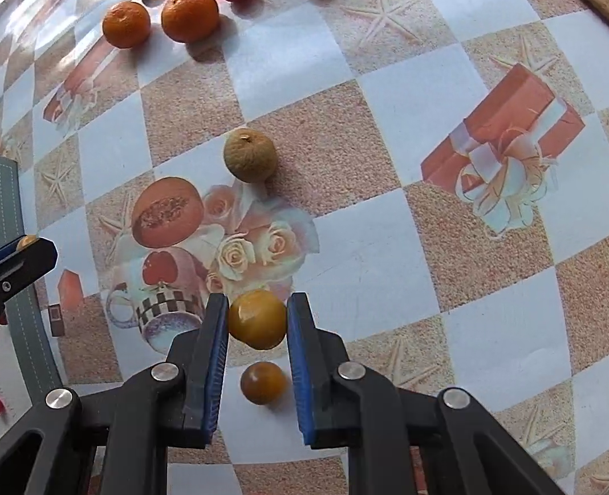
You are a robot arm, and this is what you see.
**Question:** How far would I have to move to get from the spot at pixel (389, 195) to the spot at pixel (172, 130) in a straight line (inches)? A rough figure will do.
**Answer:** 5in

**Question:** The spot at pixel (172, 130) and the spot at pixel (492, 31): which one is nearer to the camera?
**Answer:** the spot at pixel (492, 31)

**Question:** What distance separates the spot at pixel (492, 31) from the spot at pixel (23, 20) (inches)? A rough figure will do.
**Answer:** 20in

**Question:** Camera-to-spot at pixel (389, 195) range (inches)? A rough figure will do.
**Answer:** 7in

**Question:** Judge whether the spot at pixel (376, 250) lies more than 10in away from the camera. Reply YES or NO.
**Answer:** NO

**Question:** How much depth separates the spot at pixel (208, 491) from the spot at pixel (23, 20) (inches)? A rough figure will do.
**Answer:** 3in

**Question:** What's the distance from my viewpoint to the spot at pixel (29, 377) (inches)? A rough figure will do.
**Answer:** 7in

